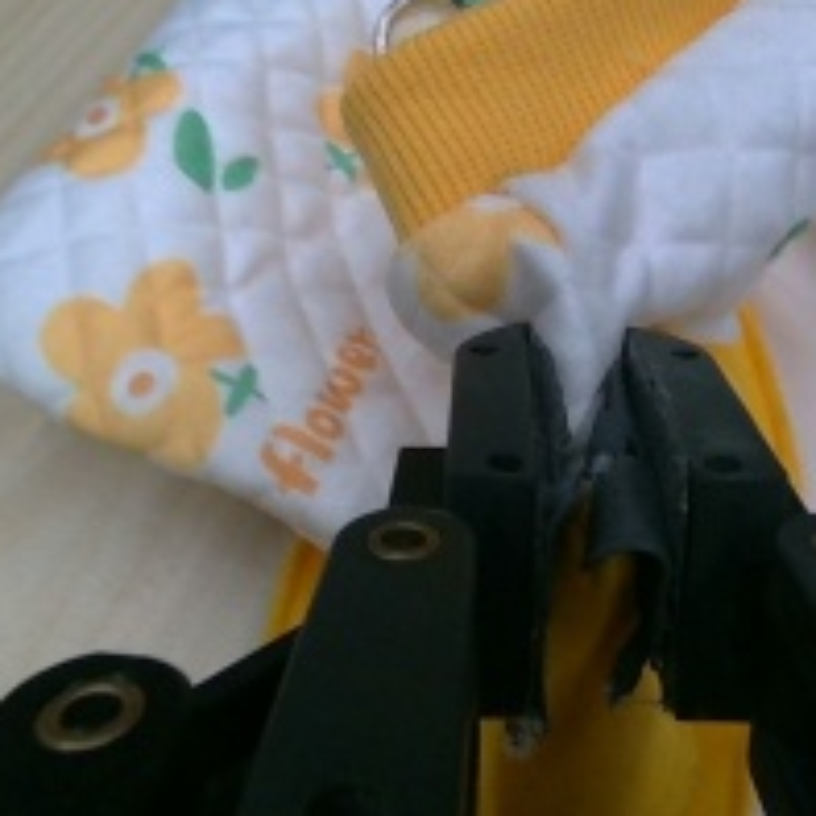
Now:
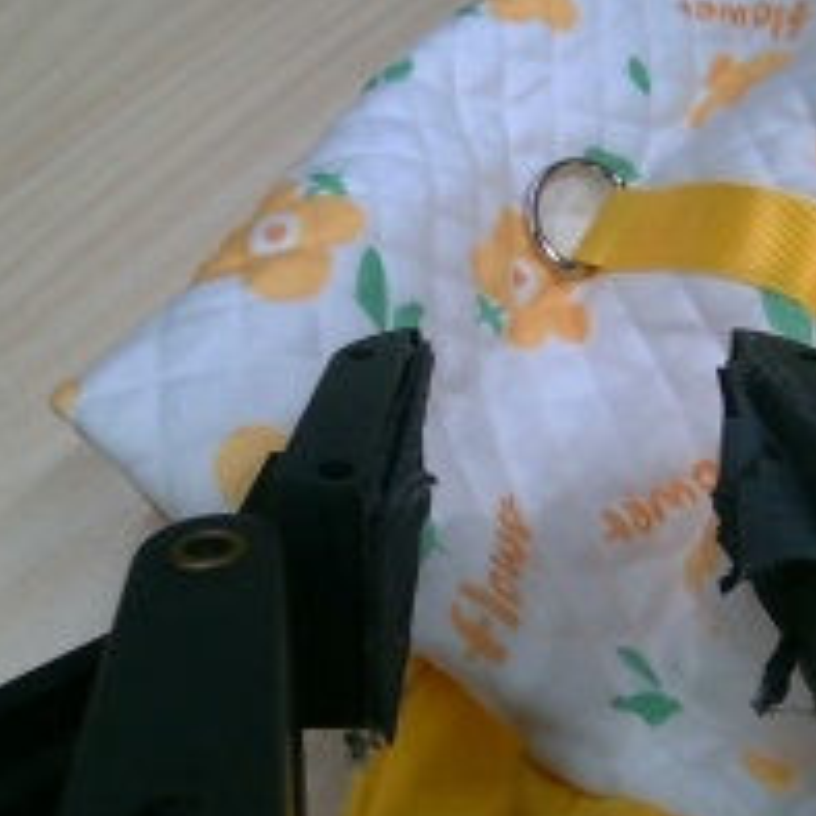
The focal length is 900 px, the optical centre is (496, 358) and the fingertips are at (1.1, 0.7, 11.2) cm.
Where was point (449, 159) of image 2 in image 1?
[282, 14]
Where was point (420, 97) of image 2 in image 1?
out of view
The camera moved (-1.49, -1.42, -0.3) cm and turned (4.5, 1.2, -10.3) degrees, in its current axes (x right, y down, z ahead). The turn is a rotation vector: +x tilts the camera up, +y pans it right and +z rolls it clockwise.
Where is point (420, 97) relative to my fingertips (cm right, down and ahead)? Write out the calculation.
In image 1: out of view, so can't triangulate
Estimated depth ≈ 16.3 cm
Right of the camera = (x - centre x) · depth / focal length = (420 - 496) · 16.3 / 900 = -1.4 cm
Down from the camera = (y - centre y) · depth / focal length = (97 - 358) · 16.3 / 900 = -4.7 cm
Offset = (right, down, depth) - fingertips = (-1.4, -4.7, 16.3) - (1.1, 0.7, 11.2) = (-2.5, -5.4, 5.1) cm
Is that point where the fingertips would close? no
